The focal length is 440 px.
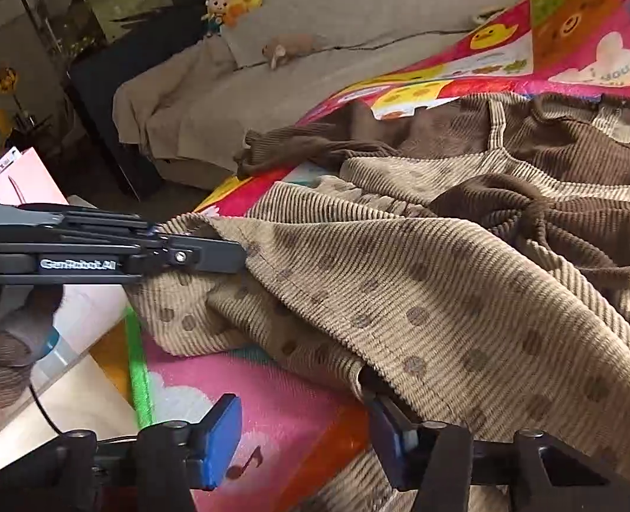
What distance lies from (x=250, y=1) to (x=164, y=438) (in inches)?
93.57

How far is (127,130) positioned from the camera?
6.826ft

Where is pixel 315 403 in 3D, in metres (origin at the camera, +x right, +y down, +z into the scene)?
(0.000, 0.081, 0.235)

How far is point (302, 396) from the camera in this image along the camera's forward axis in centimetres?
24.3

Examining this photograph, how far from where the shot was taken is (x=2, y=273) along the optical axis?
6.33 inches

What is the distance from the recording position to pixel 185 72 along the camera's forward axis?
83.32 inches

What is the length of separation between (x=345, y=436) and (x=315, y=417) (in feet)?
0.08

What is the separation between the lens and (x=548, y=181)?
29.4cm

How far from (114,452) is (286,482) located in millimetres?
138

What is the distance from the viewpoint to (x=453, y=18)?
1163 millimetres

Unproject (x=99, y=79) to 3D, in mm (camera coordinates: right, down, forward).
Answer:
(-1174, -1006, 2111)

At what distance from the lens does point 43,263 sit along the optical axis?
17.1 cm

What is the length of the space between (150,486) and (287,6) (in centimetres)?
205.7

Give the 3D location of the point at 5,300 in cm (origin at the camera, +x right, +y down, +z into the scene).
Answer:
(-15.4, 1.8, 18.1)

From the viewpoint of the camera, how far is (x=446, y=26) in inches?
46.97

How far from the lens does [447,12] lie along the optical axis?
1.17 m
